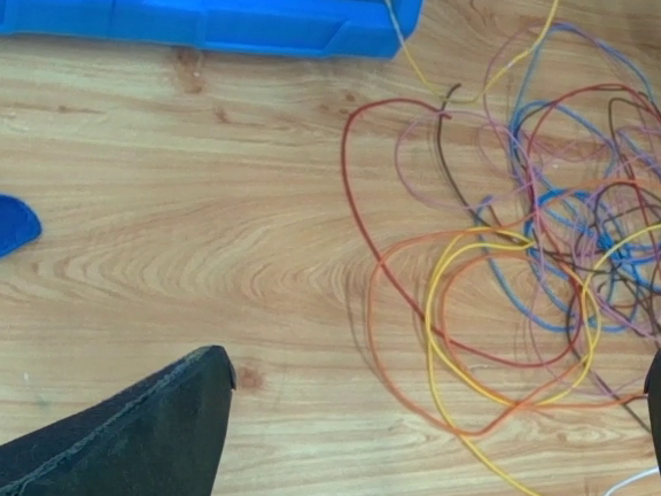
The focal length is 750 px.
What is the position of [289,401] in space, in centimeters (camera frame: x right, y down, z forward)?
(-1.9, 7.6, 37.5)

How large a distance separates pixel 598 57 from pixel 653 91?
5.3 cm

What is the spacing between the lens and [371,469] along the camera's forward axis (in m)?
0.38

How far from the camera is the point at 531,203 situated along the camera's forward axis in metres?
0.46

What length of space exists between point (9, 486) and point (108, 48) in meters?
0.35

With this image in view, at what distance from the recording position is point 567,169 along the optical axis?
0.49m

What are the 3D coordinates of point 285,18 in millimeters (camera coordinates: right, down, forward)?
(-21, -115, 386)

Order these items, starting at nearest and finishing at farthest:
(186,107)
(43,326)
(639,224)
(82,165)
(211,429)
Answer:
(211,429) < (43,326) < (82,165) < (186,107) < (639,224)

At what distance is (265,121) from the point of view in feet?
1.39

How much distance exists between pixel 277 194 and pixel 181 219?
53 mm

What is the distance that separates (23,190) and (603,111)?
1.227 ft

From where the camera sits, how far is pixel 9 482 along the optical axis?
0.281 feet

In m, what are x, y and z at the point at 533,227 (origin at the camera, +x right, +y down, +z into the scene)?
(0.129, -0.013, 0.460)

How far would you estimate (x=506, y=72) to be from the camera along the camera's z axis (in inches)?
19.55

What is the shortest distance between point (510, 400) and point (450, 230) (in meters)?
0.10

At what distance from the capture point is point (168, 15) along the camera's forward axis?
0.37m

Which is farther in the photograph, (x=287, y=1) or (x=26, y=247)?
(x=287, y=1)

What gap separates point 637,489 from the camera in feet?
1.39

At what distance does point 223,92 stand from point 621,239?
0.892 ft

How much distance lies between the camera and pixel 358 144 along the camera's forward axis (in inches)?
17.26

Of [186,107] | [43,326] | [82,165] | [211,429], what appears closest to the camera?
[211,429]

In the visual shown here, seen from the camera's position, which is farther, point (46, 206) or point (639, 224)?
point (639, 224)

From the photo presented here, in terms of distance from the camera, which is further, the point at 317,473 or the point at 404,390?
the point at 404,390
